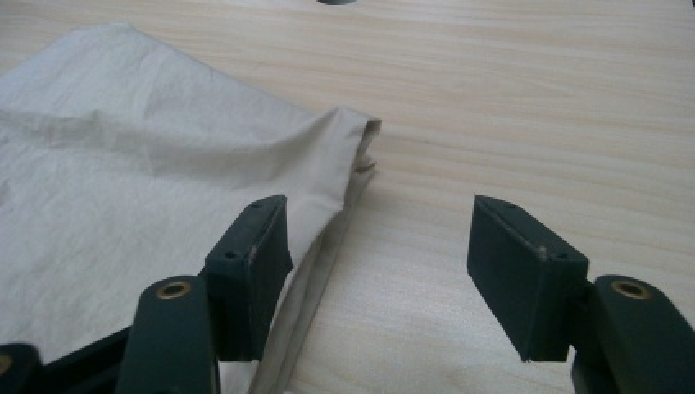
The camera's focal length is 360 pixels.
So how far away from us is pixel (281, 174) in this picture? Pixel (281, 174) sits about 165 mm away.
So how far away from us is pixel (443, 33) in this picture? Pixel (443, 33) sits about 250 mm away.
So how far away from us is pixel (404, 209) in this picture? Pixel (404, 209) sits about 184 mm away.
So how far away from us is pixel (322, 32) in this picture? Pixel (322, 32) sits about 263 mm away.
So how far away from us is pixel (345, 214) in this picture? Pixel (345, 214) sits about 185 mm away.
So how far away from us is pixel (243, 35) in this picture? Pixel (243, 35) sits about 270 mm away.
